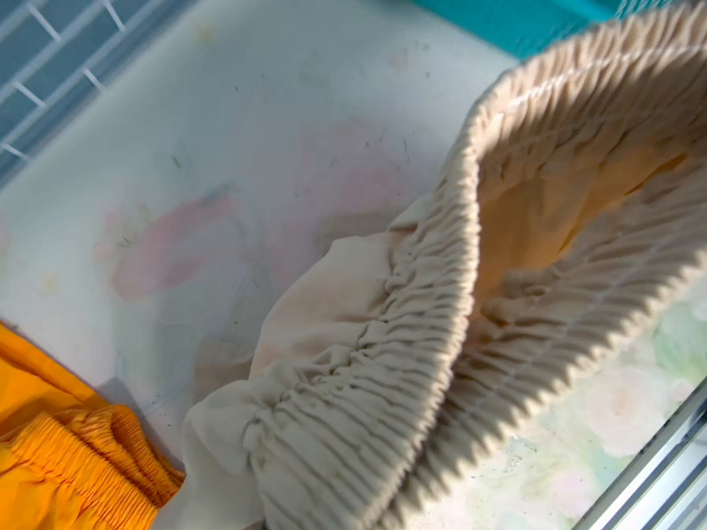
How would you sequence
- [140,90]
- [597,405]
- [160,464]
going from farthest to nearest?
[597,405]
[140,90]
[160,464]

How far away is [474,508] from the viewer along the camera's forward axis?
38.6cm

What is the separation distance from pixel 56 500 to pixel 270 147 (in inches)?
15.94

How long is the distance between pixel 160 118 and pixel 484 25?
1.223 ft

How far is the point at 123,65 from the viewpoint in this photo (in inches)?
15.03

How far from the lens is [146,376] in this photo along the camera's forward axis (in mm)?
342

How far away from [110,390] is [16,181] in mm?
254

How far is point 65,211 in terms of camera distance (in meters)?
0.348

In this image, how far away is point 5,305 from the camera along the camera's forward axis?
0.326 m

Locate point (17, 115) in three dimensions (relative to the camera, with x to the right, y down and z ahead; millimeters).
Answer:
(-363, -153, 324)

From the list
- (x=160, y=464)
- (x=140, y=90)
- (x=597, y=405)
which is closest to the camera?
(x=160, y=464)

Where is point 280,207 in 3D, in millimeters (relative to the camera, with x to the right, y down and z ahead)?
(-88, -61, 388)

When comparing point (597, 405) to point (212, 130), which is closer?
point (212, 130)

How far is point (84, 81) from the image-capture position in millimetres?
363

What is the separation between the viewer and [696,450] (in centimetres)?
43.6

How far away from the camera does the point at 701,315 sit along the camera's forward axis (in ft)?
1.497

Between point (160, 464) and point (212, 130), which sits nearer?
point (160, 464)

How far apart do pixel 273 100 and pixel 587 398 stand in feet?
1.594

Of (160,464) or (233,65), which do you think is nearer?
(160,464)

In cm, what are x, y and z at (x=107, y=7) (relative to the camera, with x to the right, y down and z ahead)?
(-26.2, -25.6, 33.9)

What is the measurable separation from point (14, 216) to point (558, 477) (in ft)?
2.230

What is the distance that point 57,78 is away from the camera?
33.8 centimetres
